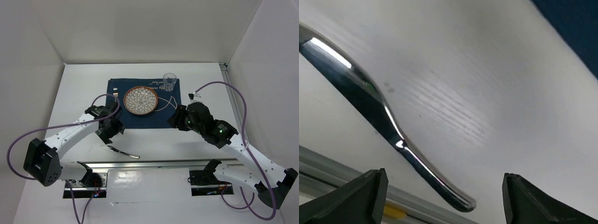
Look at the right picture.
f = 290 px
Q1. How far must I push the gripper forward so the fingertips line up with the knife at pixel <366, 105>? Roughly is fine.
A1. 3 inches

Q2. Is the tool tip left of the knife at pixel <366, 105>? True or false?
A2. false

